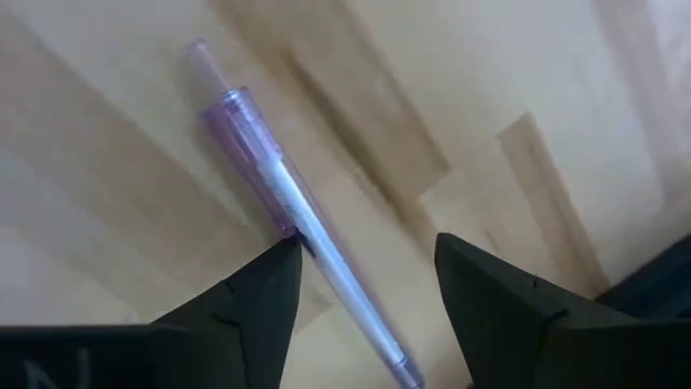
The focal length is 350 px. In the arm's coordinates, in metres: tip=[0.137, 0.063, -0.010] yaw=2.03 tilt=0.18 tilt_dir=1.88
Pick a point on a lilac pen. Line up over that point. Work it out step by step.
Lilac pen: at (297, 220)
Going straight down, the gripper lands at: (368, 234)
Offset right in the picture ≈ -0.024 m
Offset up in the picture ≈ 0.010 m
Picture right, in the arm's axes = (cos(yaw), sin(yaw)) = (cos(2.03), sin(2.03)) = (-0.443, 0.896)
Picture up, in the arm's axes = (-sin(yaw), cos(yaw)) = (-0.896, -0.443)
Move = offset right · picture right + offset up · picture up = -0.024 · (-0.443, 0.896) + 0.010 · (-0.896, -0.443) = (0.002, -0.026) m
Target = tip + move = (0.137, 0.063) + (0.002, -0.026) = (0.139, 0.037) m
Length of the move = √(0.002² + (-0.026)²) = 0.026 m
Lined up to begin with (within 0.02 m)? 0.026 ≥ 0.02, so no
